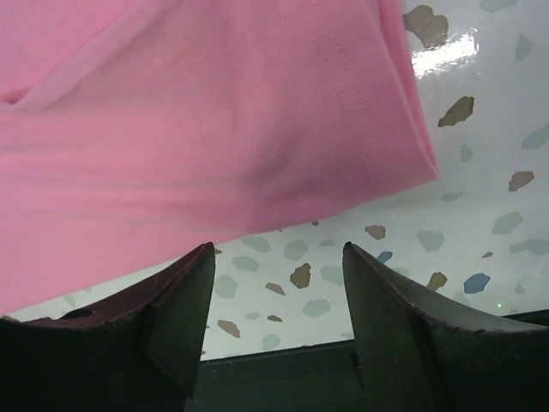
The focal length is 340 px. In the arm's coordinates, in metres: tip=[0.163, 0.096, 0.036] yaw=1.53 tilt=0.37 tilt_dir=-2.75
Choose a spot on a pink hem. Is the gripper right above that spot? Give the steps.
Pink hem: pixel (257, 197)
Spot straight below the gripper: (288, 216)
Gap right in the picture ≈ -0.015 m
Gap up in the picture ≈ 0.010 m
Picture right, in the arm's axes = (cos(yaw), sin(yaw)) = (cos(1.53), sin(1.53)) = (0.041, 0.999)
Picture up, in the arm's axes = (-sin(yaw), cos(yaw)) = (-0.999, 0.041)
Move = gap right * picture right + gap up * picture up = -0.015 * (0.041, 0.999) + 0.010 * (-0.999, 0.041) = (-0.011, -0.015) m
Target = tip + move = (0.163, 0.096) + (-0.011, -0.015) = (0.152, 0.081) m
Length of the move = sqrt((-0.011)^2 + (-0.015)^2) = 0.019 m
Lined up (within 0.02 m)? 0.019 < 0.02, so yes
